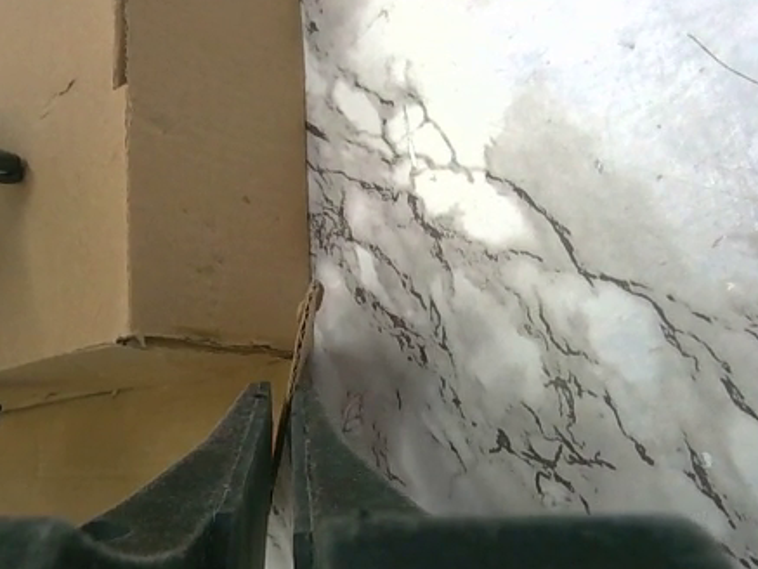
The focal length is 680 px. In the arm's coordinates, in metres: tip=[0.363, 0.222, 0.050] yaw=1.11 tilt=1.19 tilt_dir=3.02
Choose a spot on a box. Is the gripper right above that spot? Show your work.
Box: pixel (106, 37)
Spot straight below the gripper: (378, 406)
Error right in the picture: about -0.030 m
Error up in the picture: about 0.088 m
Picture right, in the arm's axes = (cos(yaw), sin(yaw)) = (cos(1.11), sin(1.11)) = (0.445, 0.896)
Picture up, in the arm's axes = (-sin(yaw), cos(yaw)) = (-0.896, 0.445)
Move = error right * picture right + error up * picture up = -0.030 * (0.445, 0.896) + 0.088 * (-0.896, 0.445) = (-0.092, 0.012) m
Goal = tip + move = (0.363, 0.222) + (-0.092, 0.012) = (0.271, 0.234) m
Length of the move = sqrt((-0.092)^2 + 0.012^2) = 0.093 m
Lined up (within 0.02 m)? 0.093 >= 0.02, so no
